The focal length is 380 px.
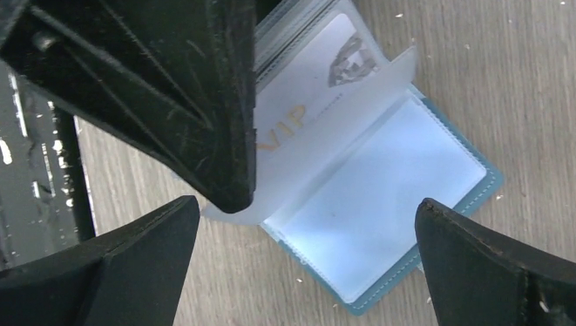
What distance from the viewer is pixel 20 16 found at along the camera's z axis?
0.084m

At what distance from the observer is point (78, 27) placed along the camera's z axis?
0.089 metres

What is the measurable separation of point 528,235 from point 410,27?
122mm

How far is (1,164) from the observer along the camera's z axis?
0.684 feet

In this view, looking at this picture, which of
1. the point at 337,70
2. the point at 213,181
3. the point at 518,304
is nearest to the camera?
the point at 518,304

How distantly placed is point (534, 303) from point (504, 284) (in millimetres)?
10

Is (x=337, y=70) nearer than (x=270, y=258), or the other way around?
(x=337, y=70)

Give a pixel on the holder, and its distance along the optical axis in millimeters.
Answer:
(382, 199), 185 millimeters

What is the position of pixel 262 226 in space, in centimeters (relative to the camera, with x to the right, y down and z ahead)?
(-1.2, 3.2, 19.3)

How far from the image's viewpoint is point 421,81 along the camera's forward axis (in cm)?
18.2

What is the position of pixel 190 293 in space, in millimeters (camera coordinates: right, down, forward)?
(-52, 70, 207)

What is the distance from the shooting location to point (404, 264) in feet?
0.620

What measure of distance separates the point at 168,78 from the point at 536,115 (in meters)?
0.173

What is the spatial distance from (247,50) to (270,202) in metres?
0.095

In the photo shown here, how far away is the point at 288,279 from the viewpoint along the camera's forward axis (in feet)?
0.659

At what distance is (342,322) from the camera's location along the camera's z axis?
0.201 m

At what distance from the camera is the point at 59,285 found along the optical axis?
0.235 feet

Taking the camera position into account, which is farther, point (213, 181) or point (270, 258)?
point (270, 258)
